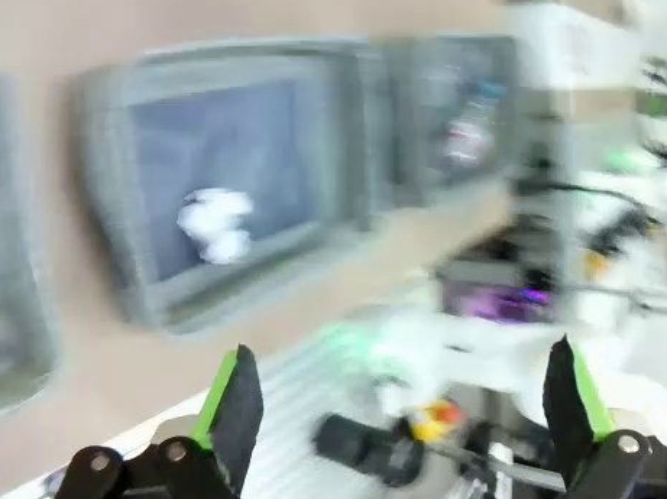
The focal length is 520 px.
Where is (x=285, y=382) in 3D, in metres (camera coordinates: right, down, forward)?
(-0.075, 0.204, 0.788)

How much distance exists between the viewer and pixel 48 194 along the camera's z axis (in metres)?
0.377

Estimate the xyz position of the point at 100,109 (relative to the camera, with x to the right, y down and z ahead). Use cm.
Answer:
(-16.5, -9.6, 33.6)

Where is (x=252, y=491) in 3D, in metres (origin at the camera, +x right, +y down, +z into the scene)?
(-0.130, 0.374, 0.751)

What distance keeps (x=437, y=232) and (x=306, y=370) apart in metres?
0.299

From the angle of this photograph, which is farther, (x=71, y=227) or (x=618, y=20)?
(x=618, y=20)

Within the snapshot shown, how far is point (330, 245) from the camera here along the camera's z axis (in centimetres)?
53.9

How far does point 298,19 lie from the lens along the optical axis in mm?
539

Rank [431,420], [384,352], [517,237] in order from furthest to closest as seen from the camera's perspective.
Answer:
[517,237] → [431,420] → [384,352]

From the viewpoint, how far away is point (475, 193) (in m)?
0.701

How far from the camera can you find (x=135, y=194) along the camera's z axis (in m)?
0.426

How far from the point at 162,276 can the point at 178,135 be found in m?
0.127

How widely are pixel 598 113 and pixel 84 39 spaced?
1951 millimetres

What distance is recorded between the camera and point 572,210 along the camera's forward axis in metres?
1.666

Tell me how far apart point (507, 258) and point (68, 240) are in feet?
6.785

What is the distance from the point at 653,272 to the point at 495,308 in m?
0.876

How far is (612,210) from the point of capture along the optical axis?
1751 mm

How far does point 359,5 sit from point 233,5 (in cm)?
18.9

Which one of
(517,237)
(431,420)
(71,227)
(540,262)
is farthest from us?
(517,237)

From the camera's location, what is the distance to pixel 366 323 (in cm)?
90.8

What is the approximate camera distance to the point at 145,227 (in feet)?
1.435

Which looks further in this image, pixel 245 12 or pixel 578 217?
pixel 578 217

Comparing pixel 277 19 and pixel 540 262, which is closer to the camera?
pixel 277 19
